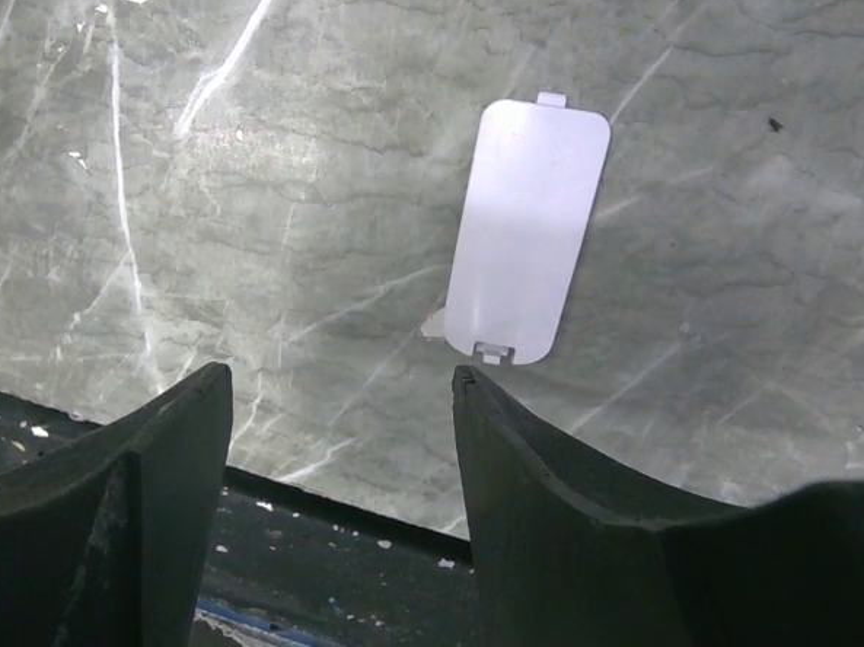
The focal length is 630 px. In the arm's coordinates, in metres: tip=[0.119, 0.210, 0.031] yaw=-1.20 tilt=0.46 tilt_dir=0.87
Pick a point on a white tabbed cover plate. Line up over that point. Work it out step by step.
White tabbed cover plate: at (542, 143)
Going straight down, the gripper lands at: (362, 325)
Error right in the image ≈ 0.041 m
Error up in the image ≈ 0.051 m
Image right, in the arm's axes = (cos(yaw), sin(yaw)) = (cos(-1.20), sin(-1.20)) = (0.362, -0.932)
Image up, in the arm's axes = (-sin(yaw), cos(yaw)) = (0.932, 0.362)
Move = error right × image right + error up × image up = 0.041 × (0.362, -0.932) + 0.051 × (0.932, 0.362) = (0.062, -0.020) m
Goal = tip + move = (0.119, 0.210) + (0.062, -0.020) = (0.181, 0.190) m
Length of the move = √(0.062² + (-0.020)²) = 0.065 m
Lined up to begin with (within 0.02 m)? 0.065 ≥ 0.02, so no
